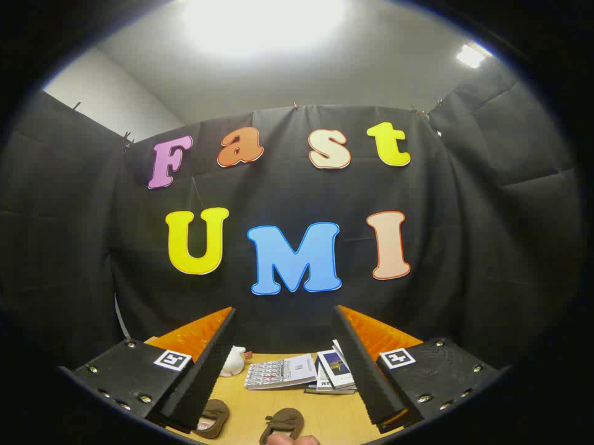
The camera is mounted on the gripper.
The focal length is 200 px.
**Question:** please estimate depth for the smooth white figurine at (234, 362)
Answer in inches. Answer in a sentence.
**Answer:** The smooth white figurine at (234, 362) lies at roughly 20.6 inches from the camera.

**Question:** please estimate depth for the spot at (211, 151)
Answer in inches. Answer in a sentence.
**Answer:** The spot at (211, 151) lies at roughly 34.7 inches from the camera.

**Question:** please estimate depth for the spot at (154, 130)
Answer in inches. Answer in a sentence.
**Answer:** The spot at (154, 130) lies at roughly 79.7 inches from the camera.

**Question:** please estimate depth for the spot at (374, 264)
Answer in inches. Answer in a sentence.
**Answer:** The spot at (374, 264) lies at roughly 28.9 inches from the camera.

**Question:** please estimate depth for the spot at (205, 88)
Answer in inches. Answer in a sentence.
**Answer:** The spot at (205, 88) lies at roughly 77.6 inches from the camera.

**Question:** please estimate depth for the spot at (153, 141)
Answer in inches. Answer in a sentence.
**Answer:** The spot at (153, 141) lies at roughly 36.3 inches from the camera.

